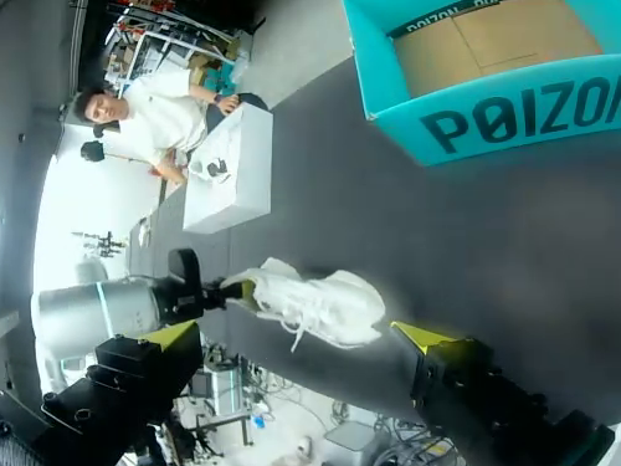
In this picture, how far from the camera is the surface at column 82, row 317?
Approx. 22.0 cm.
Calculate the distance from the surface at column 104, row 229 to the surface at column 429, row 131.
Approx. 515.6 cm.
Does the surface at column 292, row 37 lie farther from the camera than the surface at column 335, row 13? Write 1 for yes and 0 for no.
1
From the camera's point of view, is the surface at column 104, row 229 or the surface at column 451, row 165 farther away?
The surface at column 104, row 229.
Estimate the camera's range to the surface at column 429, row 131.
Approx. 26.3 cm.
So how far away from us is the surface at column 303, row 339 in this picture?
Approx. 50.7 cm.
